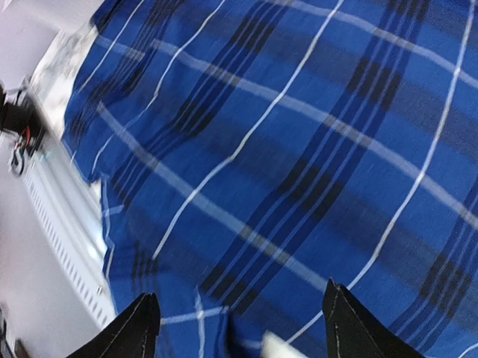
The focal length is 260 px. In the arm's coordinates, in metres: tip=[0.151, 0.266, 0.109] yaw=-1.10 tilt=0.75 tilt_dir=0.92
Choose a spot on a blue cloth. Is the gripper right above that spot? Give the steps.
Blue cloth: pixel (278, 147)
Where the gripper would land: (279, 273)
Offset right in the picture ≈ 0.001 m
Offset up in the picture ≈ 0.092 m
Picture right, in the arm's axes = (cos(yaw), sin(yaw)) = (cos(-1.10), sin(-1.10)) = (0.454, -0.891)
Picture up, in the arm's axes = (-sin(yaw), cos(yaw)) = (0.891, 0.454)
Move = offset right × picture right + offset up × picture up = 0.001 × (0.454, -0.891) + 0.092 × (0.891, 0.454) = (0.082, 0.041) m
Goal = tip + move = (0.151, 0.266) + (0.082, 0.041) = (0.233, 0.307) m
Distance to move = √(0.082² + 0.041²) = 0.092 m
Lined up (within 0.02 m)? 0.092 ≥ 0.02, so no
